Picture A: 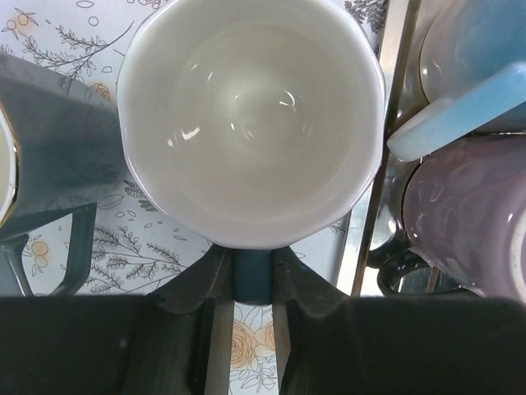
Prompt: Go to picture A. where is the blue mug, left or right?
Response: left

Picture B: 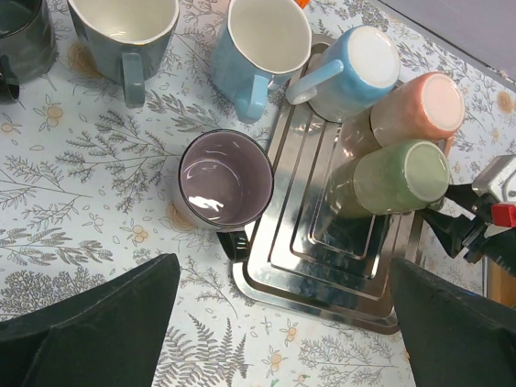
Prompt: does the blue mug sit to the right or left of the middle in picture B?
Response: right

